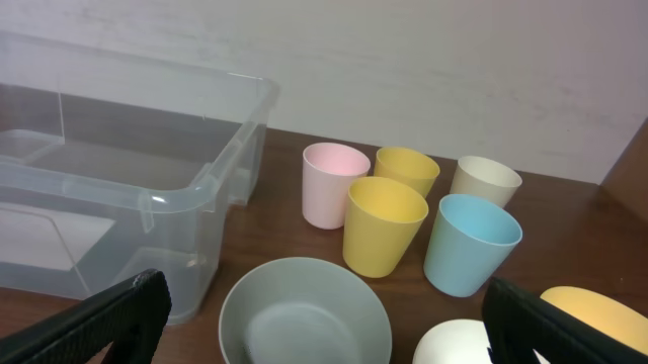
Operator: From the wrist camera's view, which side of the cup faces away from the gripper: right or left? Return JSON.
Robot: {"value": "right"}
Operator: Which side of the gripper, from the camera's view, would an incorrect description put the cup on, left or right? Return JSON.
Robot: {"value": "left"}
